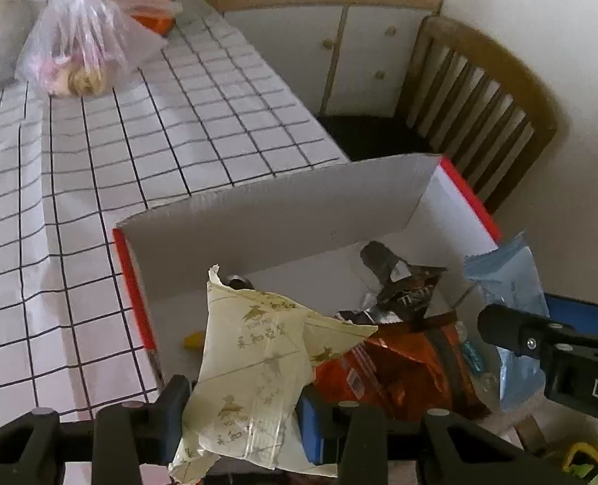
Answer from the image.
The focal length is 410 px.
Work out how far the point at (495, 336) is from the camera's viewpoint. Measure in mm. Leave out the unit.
181

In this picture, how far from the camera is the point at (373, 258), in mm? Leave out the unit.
394

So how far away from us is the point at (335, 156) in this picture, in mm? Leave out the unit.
485

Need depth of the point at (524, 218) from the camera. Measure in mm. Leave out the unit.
930

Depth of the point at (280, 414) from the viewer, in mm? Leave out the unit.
125

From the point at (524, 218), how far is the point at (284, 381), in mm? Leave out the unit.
994

